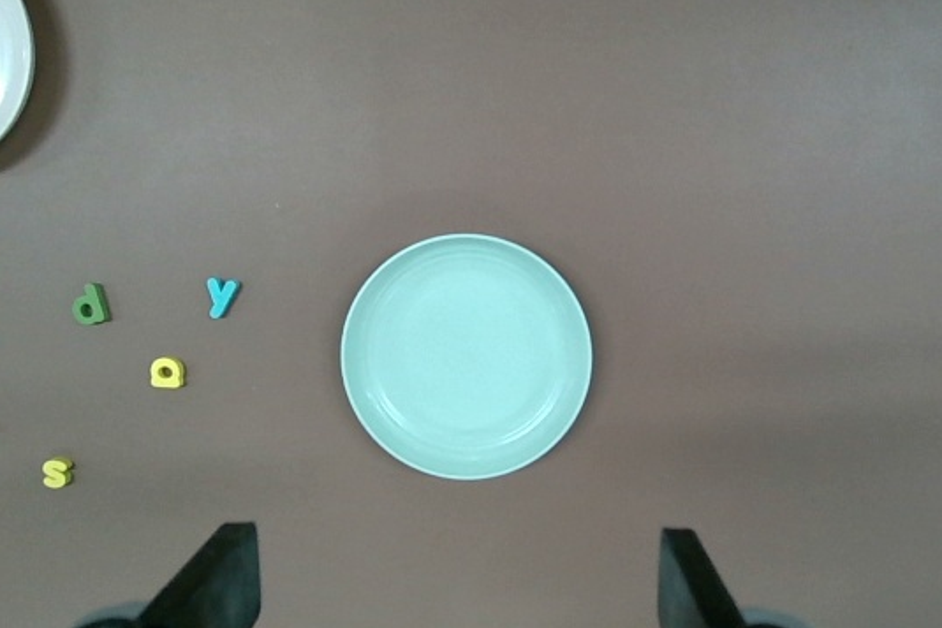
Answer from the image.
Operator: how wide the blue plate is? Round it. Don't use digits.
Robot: twenty centimetres
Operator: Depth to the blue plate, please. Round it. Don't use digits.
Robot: fifty-six centimetres
